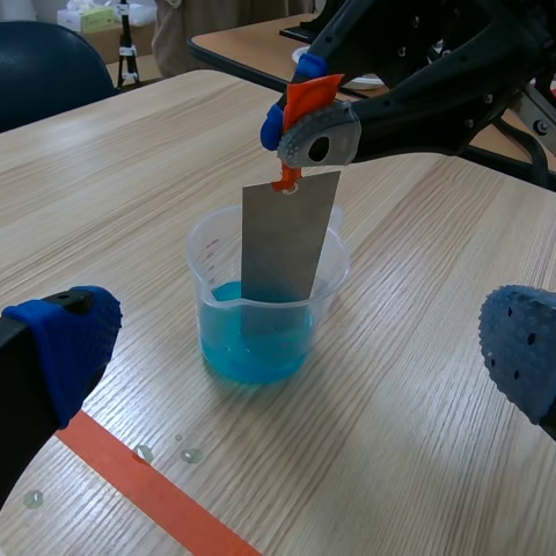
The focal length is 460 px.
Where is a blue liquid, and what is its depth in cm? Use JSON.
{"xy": [262, 356], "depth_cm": 27.6}
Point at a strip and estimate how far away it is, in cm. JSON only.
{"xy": [159, 498], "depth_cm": 23.8}
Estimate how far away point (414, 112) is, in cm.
15.7
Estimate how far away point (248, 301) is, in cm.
24.1
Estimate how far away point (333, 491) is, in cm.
25.0
